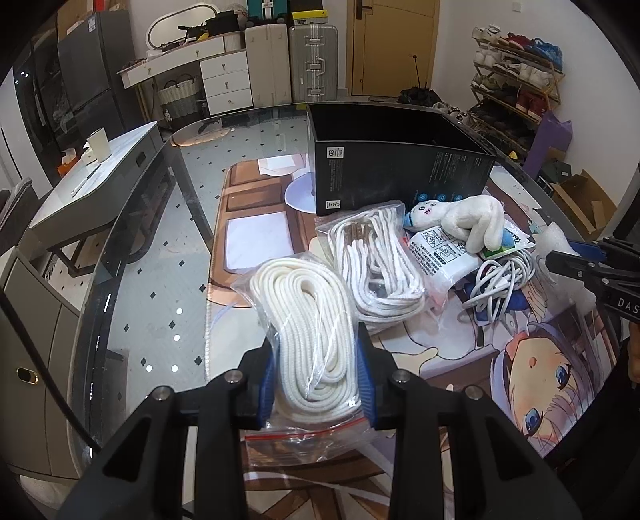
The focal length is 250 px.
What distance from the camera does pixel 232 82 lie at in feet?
4.392

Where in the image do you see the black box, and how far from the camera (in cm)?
(400, 168), 18.1 cm

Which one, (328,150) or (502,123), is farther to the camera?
(502,123)

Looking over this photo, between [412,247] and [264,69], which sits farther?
[264,69]

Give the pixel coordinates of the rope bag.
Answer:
(308,340)

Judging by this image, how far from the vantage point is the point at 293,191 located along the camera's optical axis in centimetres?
24.8

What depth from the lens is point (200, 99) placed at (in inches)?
56.26

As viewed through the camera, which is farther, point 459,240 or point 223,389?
point 459,240

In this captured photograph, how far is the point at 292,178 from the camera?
0.266 m

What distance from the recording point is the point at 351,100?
6.062 ft

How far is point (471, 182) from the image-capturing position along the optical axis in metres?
0.199

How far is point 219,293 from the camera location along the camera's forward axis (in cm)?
17.4

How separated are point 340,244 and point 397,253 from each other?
0.040 m

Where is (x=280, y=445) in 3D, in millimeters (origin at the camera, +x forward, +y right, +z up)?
(99, -19, -90)

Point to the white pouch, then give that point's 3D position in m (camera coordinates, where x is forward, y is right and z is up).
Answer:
(444, 256), at (0.162, 0.091, 0.007)

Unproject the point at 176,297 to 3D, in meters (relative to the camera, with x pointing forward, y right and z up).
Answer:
(0.192, -0.128, -0.028)

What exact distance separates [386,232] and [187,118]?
209.2 cm

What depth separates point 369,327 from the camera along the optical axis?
5.48 inches

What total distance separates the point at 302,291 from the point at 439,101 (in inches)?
98.88

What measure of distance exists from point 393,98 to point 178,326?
8.742 ft
